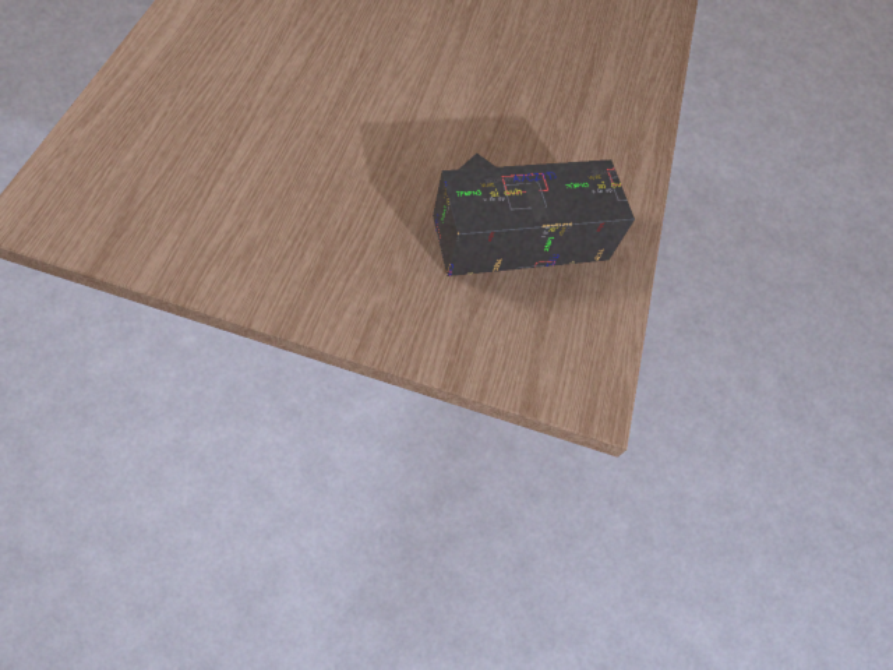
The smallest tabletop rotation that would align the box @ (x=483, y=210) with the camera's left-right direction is 12°.
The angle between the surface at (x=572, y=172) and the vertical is 90°.
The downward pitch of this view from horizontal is 62°.
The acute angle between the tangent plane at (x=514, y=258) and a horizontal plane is 90°.
